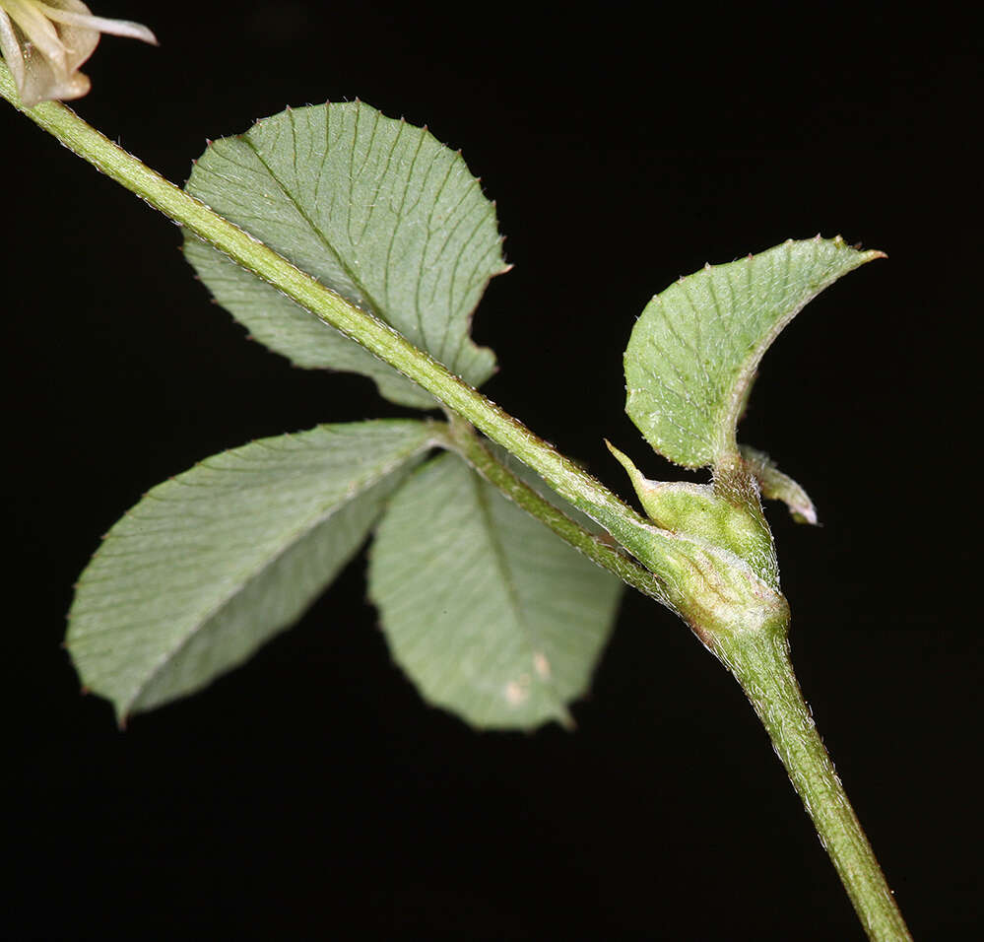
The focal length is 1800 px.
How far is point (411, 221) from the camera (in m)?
0.037
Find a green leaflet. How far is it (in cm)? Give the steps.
Pixel: (229, 557)
Edge pixels: (79, 672), (413, 421)
Span in the image = √((413 − 79)² + (672 − 421)²) = 418 px
Actual span ≈ 1.0 cm
Distance from the camera = focal length × actual span ÷ span in the image = 1800 × 1.0 ÷ 418 = 4.3 cm
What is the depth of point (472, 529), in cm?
4.8
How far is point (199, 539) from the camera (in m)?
0.042
